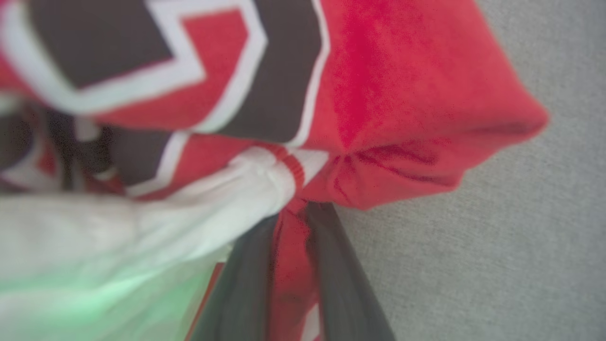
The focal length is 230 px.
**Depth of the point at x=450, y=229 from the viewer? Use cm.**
10.3 cm

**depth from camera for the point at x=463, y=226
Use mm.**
103 mm

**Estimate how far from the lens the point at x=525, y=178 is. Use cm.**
10.6 cm

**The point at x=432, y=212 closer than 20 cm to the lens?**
yes

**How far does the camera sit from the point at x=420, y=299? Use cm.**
10.3 cm

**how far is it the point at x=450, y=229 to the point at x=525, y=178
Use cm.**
4.5 cm

